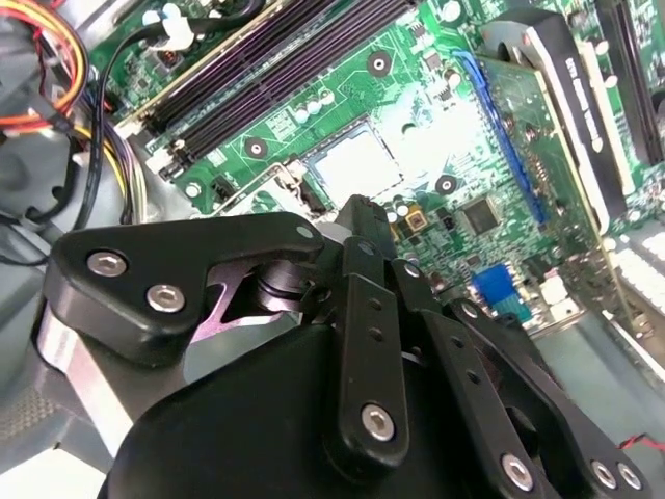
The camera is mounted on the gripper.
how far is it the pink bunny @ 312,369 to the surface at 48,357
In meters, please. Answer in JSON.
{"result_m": null}

Based on this photo, what's the distance between the cpu @ 353,161 and the surface at 413,224? In meters, please. Answer in JSON.
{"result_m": 0.050}

